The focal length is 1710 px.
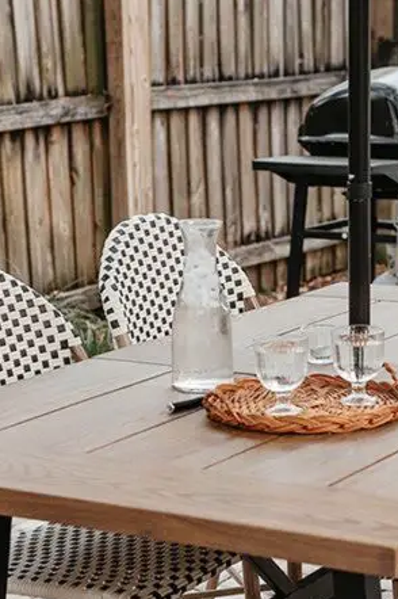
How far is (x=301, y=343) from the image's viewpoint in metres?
3.01

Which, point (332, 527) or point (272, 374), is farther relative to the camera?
point (272, 374)

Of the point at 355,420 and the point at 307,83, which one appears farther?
the point at 307,83

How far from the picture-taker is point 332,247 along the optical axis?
8.49 metres

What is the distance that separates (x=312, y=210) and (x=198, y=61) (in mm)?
1088

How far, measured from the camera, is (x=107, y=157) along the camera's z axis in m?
7.00

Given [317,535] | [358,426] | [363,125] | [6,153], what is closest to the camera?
[317,535]

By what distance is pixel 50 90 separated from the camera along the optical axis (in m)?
6.69

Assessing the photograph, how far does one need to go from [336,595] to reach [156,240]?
1.86 m

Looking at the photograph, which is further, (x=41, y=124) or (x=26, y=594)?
(x=41, y=124)

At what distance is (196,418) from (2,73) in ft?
12.2

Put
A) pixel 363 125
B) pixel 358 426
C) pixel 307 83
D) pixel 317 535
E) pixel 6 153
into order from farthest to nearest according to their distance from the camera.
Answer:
pixel 307 83 → pixel 6 153 → pixel 363 125 → pixel 358 426 → pixel 317 535

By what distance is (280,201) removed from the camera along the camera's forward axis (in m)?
7.96

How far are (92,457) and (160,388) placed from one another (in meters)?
0.50

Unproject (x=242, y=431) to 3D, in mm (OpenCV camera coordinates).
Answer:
(74, 223, 2884)

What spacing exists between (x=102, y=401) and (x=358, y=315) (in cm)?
60

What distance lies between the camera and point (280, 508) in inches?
95.9

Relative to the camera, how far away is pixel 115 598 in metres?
3.01

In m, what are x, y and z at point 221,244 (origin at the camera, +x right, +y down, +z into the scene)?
(0.10, -0.24, 7.58)

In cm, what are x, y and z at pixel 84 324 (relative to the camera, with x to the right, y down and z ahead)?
(-44, 10, 655)

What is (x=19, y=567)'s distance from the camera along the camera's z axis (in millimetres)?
3197

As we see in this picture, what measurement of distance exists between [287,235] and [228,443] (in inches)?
206

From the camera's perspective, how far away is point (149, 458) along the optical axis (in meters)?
2.72
